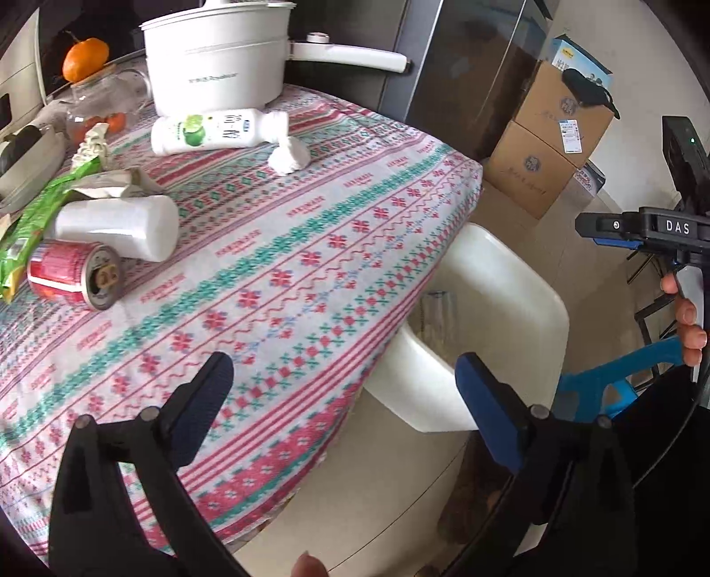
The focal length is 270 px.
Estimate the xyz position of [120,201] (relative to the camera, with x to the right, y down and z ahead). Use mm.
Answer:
(-170, -59, 150)

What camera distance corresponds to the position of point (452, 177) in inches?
11.35

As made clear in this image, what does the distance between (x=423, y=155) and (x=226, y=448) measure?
0.38m

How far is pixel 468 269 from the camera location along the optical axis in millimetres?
397

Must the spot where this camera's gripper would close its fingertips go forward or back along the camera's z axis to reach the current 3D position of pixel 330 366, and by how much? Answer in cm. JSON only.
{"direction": "forward", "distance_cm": 3.5}

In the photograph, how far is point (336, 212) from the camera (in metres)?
0.24

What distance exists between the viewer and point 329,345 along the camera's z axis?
173mm

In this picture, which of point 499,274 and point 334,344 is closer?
point 334,344

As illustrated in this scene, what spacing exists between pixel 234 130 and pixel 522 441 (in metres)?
0.33

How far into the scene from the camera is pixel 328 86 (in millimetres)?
538

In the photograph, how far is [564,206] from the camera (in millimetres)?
1129

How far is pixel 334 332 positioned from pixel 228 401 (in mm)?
82

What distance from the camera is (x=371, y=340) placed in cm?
17.9

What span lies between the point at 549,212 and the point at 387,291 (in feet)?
4.23

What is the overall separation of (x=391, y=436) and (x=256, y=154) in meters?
0.47

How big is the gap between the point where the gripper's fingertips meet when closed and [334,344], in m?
0.04

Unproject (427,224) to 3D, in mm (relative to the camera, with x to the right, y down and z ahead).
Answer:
(79, -52, 246)

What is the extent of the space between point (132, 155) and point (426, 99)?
0.53 metres

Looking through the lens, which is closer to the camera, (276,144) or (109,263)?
(109,263)

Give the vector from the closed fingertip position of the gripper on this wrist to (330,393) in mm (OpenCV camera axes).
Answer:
(-7, 34, 26)

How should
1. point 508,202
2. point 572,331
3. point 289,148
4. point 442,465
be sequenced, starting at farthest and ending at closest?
point 508,202
point 572,331
point 442,465
point 289,148

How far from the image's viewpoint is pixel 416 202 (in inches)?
10.41

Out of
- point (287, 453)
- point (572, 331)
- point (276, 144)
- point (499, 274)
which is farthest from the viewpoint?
point (572, 331)

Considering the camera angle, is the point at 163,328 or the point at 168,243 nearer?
the point at 163,328

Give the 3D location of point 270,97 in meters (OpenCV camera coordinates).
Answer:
(-0.109, -0.274, 0.335)

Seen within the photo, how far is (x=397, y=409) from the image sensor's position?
407 millimetres

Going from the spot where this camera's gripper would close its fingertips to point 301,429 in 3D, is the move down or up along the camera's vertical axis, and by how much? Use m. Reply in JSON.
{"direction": "down", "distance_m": 0.054}
